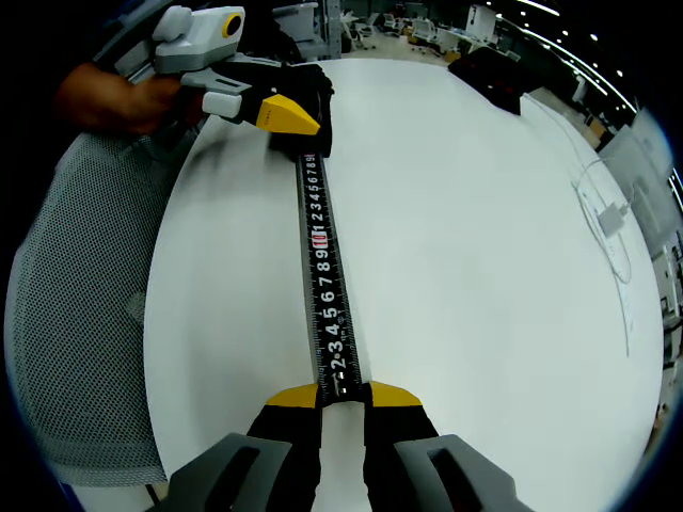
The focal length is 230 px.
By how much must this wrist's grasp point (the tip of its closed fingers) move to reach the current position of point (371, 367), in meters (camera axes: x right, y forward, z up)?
(0.013, 0.006, 0.002)

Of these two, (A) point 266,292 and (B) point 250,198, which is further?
(B) point 250,198

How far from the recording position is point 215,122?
9.88 inches

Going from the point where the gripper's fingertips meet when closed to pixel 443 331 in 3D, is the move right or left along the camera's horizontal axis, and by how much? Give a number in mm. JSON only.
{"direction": "right", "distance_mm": 63}

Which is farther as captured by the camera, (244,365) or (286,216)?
(286,216)

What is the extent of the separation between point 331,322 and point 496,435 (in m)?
0.156

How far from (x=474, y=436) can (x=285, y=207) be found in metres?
0.232

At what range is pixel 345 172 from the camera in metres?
0.190

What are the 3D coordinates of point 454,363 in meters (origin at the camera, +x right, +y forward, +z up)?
(0.074, 0.131, -0.062)

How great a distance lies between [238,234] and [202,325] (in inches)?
3.08

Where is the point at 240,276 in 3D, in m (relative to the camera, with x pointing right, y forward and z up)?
(-0.076, 0.155, -0.004)

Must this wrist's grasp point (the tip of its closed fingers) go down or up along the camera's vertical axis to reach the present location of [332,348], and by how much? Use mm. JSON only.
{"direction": "up", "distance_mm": 22}

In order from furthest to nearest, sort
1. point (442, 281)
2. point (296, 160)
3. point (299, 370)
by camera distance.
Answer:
1. point (296, 160)
2. point (442, 281)
3. point (299, 370)

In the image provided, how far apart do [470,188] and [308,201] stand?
0.503 feet

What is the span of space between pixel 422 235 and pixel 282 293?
0.112 m

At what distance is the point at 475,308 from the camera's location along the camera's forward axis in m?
0.144

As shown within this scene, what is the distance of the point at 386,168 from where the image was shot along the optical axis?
192 millimetres

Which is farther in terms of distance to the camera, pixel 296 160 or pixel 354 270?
pixel 296 160

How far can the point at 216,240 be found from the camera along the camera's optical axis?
0.167 metres

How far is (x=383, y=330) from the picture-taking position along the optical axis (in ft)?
0.460

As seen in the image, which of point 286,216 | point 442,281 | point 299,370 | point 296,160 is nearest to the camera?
point 299,370

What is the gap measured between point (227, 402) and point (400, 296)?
141 mm

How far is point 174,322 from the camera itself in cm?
14.0

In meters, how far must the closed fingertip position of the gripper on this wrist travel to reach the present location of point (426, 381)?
0.050

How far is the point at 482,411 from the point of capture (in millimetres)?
116

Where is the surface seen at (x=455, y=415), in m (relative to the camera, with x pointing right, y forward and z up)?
(0.075, 0.117, -0.097)

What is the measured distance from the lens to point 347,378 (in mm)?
107
